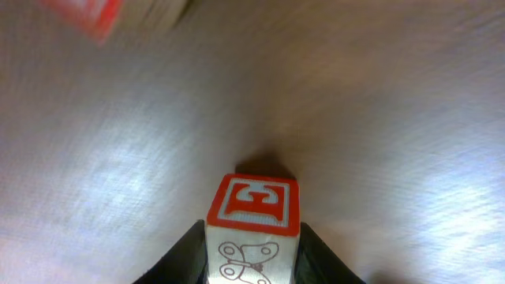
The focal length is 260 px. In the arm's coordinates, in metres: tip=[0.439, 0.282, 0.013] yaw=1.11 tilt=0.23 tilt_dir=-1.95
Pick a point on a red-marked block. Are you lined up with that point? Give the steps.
Red-marked block: at (255, 206)
Where the gripper would land: (249, 235)
Gap right in the image ≈ 0.002 m
Gap up in the image ≈ 0.012 m
Image right, in the arm's axes = (cos(yaw), sin(yaw)) = (cos(1.11), sin(1.11)) = (0.445, 0.896)
Image up, in the arm's axes = (-sin(yaw), cos(yaw)) = (-0.896, 0.445)
Move = gap right * image right + gap up * image up = 0.002 * (0.445, 0.896) + 0.012 * (-0.896, 0.445) = (-0.010, 0.007) m
New position = tip + move = (0.439, 0.282) + (-0.010, 0.007) = (0.429, 0.289) m
Distance to move = sqrt((-0.010)^2 + 0.007^2) = 0.012 m
Lined up (within 0.02 m)? 0.012 < 0.02, so yes
